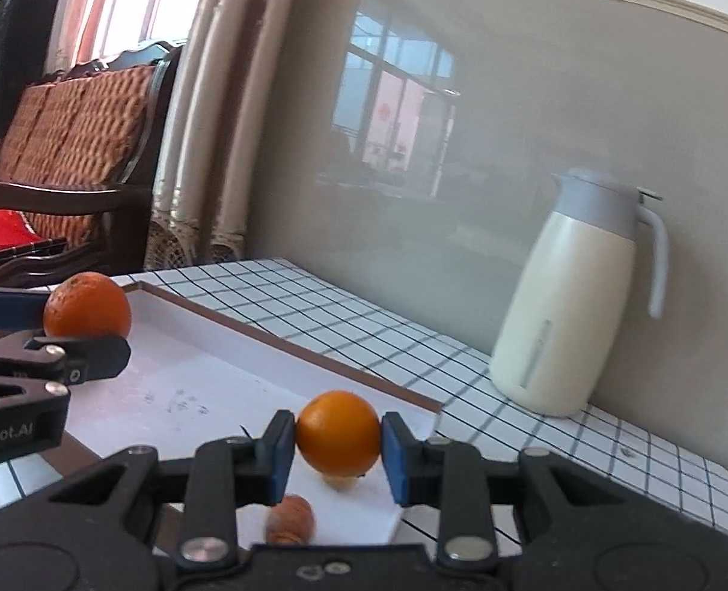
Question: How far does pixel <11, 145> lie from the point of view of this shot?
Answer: About 150.7 cm.

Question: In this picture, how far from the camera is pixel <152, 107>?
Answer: About 82.4 cm.

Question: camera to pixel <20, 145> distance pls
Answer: About 140.4 cm.

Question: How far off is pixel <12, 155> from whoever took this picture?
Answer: About 145.0 cm.

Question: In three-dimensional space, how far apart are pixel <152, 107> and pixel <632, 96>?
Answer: About 88.5 cm.

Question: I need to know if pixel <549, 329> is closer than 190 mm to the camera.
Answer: No.

